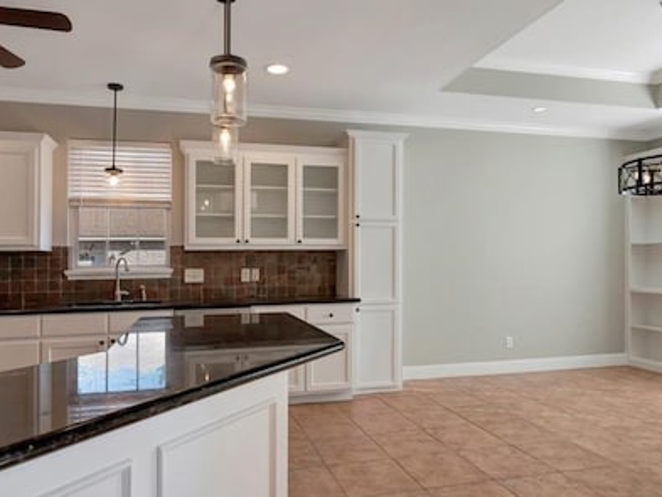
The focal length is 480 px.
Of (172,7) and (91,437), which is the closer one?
(91,437)

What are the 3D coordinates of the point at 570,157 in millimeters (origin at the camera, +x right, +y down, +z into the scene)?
(2741, -1043, 5751)

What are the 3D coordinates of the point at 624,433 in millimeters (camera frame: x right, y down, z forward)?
(2154, 1373, 3669)

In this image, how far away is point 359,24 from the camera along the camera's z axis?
10.1 feet

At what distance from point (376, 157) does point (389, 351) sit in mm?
1844

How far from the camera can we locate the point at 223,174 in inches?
175

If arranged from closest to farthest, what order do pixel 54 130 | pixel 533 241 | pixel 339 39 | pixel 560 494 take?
pixel 560 494
pixel 339 39
pixel 54 130
pixel 533 241

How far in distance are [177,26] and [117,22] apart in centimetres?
37

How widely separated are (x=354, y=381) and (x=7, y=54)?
3.60 m

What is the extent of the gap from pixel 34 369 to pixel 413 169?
4417 millimetres

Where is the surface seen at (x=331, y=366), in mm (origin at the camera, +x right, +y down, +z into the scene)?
(-11, 1068, 4359)

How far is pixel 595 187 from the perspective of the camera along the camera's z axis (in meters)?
5.82

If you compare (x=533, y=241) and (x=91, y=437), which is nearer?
(x=91, y=437)

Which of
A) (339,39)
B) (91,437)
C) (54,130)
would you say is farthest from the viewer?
(54,130)

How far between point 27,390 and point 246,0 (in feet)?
7.88

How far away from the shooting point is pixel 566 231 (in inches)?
225

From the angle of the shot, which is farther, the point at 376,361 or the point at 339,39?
the point at 376,361

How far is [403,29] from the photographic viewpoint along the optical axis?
315cm

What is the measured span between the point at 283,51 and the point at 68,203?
233 cm

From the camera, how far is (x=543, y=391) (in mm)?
4748

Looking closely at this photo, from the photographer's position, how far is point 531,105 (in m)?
4.80

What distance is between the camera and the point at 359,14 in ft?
9.68

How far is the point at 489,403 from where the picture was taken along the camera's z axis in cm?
435
